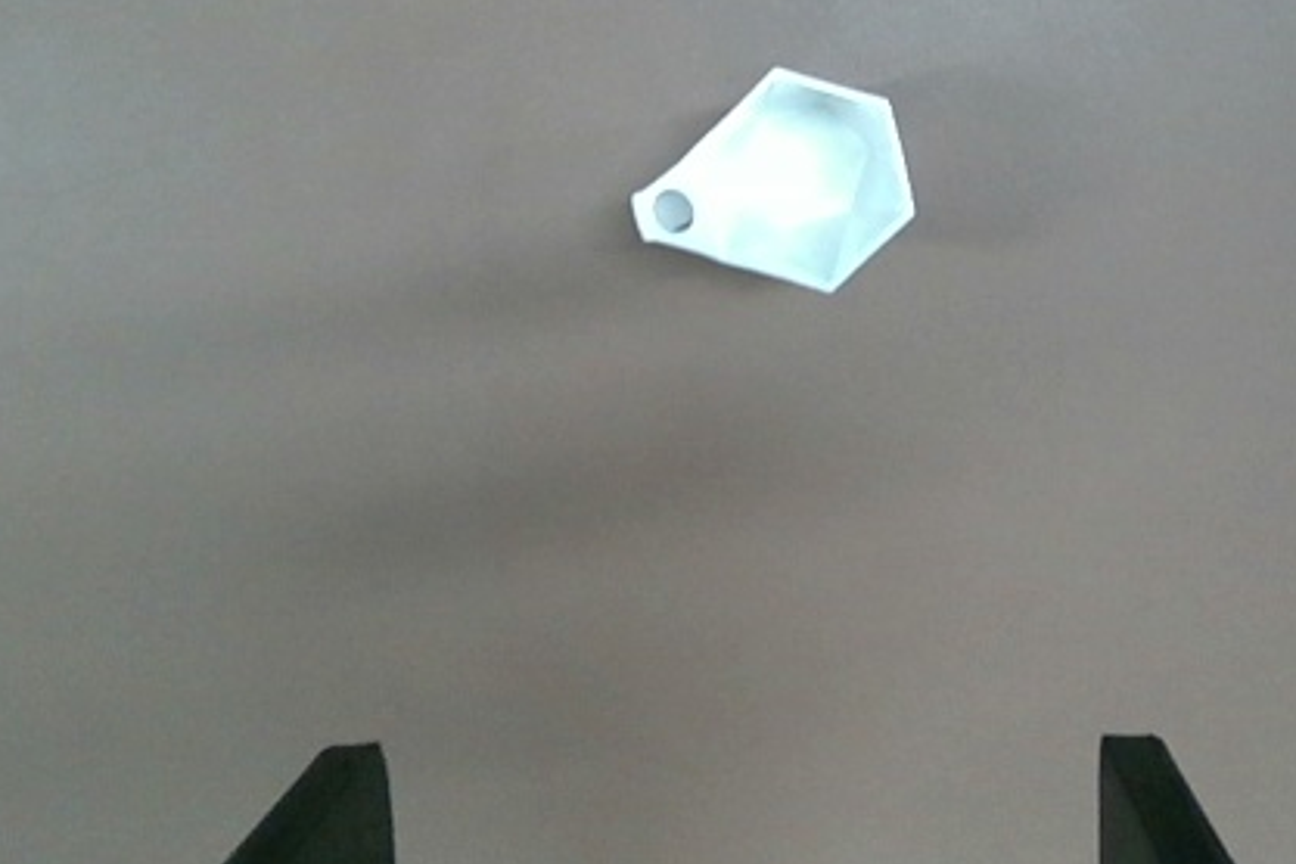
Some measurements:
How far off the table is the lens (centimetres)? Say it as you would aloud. Fifty-six centimetres
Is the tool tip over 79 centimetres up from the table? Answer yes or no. No
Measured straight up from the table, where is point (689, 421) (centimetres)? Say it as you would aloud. Zero centimetres
